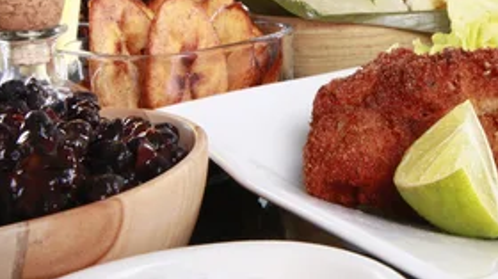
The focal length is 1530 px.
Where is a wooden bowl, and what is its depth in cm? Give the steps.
Position in the image: (340, 45)
Edge pixels: (285, 54), (431, 36)
Apparent span = sqrt((431 - 285)**2 + (54 - 36)**2) = 147 px
Physical span ~ 7.5 cm
Depth = focal length * physical span / apparent span = 1530 * 7.5 / 147 = 78.1 cm
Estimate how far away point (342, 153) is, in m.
0.55
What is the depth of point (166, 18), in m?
0.67
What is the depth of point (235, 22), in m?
0.71
